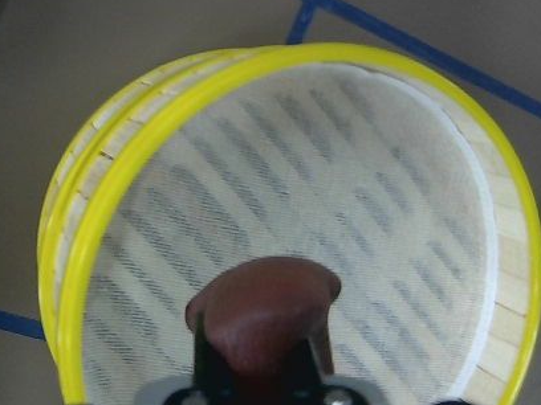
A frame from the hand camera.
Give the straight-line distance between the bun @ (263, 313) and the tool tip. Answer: The fingertips are 0.027 m from the bun @ (263, 313).
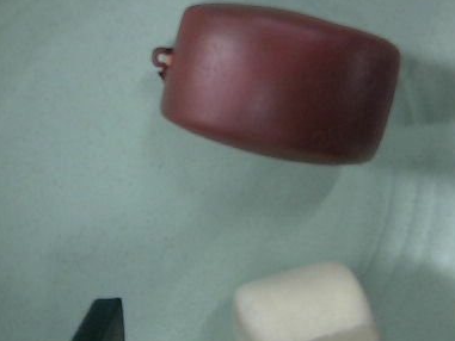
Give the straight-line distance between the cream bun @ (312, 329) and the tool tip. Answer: The fingertips are 0.022 m from the cream bun @ (312, 329).
